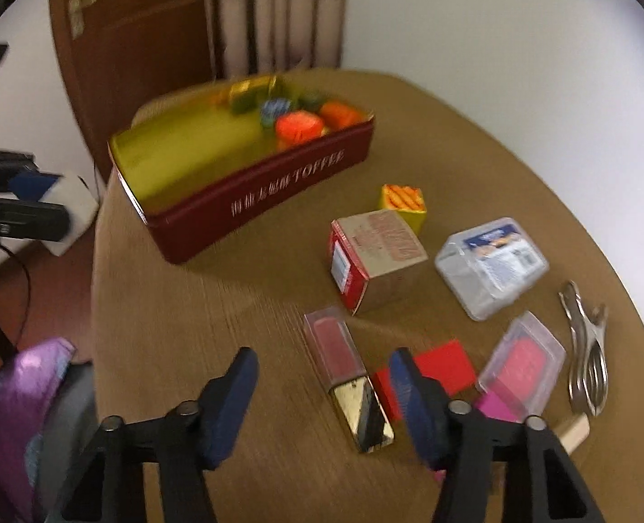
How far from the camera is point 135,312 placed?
19.6 cm

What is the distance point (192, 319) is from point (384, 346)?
0.15 m

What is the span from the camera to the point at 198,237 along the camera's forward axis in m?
0.21

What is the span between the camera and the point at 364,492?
0.423 ft

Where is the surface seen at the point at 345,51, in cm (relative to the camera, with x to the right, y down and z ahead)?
(7.7, -72.2, 75.7)

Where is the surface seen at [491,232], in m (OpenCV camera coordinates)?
(0.149, -0.028, 0.214)

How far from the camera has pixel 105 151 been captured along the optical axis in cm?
78.1

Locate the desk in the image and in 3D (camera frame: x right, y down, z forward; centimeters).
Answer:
(253,300), at (-5.2, 2.9, 21.0)

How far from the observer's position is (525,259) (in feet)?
0.65

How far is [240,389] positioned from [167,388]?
11.8cm

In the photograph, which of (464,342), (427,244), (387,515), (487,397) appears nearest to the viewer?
(387,515)

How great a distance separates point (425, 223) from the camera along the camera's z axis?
0.27 meters

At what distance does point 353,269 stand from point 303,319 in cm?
4.7

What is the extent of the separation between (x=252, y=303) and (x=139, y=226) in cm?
16.5

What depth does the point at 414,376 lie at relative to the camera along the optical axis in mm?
90

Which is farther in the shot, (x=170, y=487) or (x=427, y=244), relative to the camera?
(x=427, y=244)

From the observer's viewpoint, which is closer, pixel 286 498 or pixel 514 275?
pixel 286 498

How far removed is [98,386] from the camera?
154mm
